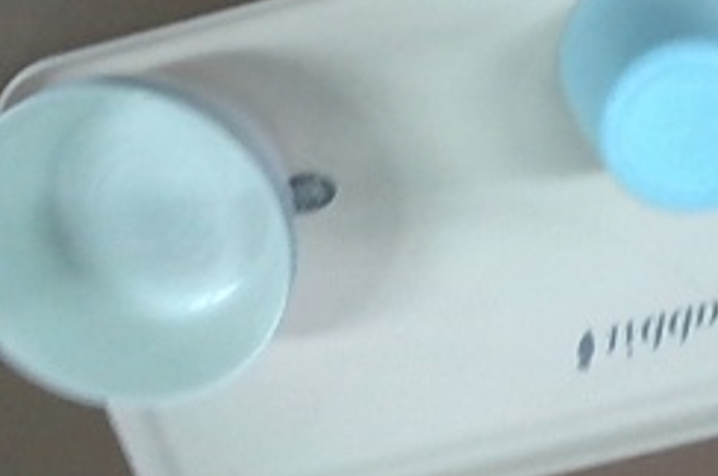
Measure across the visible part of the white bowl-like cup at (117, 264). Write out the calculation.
Actual size ~ 11.6 cm
Endpoints: (117, 83), (117, 401)
Size in the image = 401 - 83 = 318 px
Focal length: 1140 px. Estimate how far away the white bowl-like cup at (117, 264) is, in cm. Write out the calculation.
Depth = focal length * actual size / size in the image = 1140 * 11.6 / 318 = 41.6 cm
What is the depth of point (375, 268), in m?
0.456
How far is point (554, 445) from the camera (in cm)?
48.1
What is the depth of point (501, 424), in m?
0.478
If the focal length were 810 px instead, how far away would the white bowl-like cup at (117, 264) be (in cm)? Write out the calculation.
Depth = focal length * actual size / size in the image = 810 * 11.6 / 318 = 29.5 cm
